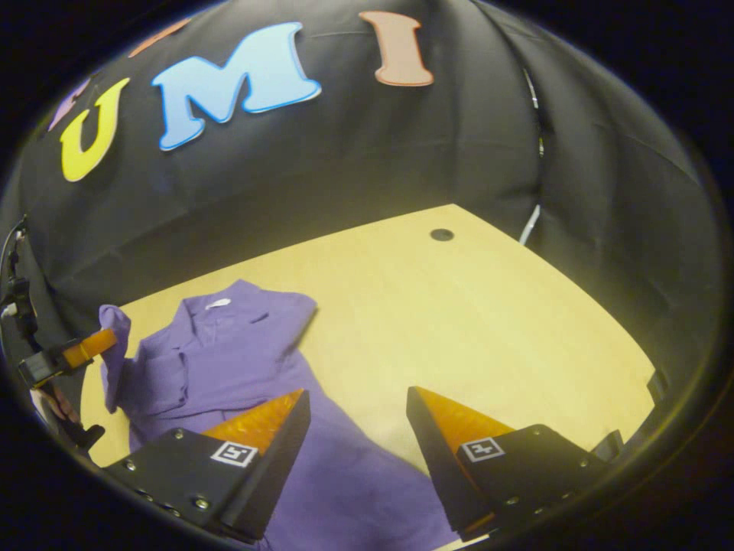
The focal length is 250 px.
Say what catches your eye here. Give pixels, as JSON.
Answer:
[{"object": "lifted sleeve", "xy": [113, 366]}]

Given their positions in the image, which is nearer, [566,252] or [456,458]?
[456,458]

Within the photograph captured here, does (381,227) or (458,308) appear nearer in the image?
(458,308)

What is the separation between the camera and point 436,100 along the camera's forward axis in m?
0.435

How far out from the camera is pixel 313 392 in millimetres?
256

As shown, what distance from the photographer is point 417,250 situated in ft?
1.627

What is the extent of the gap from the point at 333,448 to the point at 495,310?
30.7 centimetres

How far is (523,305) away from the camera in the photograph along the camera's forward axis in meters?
0.333

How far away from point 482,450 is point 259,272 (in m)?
0.529

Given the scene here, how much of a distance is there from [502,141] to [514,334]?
57.3 cm

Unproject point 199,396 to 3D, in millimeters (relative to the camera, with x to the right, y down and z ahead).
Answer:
(-226, 186, 238)

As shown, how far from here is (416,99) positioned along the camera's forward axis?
425 mm

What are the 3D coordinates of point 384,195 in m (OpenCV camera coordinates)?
(0.045, -0.222, 0.576)

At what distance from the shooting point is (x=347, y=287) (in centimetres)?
42.9

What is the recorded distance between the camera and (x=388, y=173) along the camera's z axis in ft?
1.762

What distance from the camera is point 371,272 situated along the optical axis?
1.500 ft

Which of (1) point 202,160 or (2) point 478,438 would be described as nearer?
(2) point 478,438

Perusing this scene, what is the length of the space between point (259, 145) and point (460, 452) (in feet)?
1.825
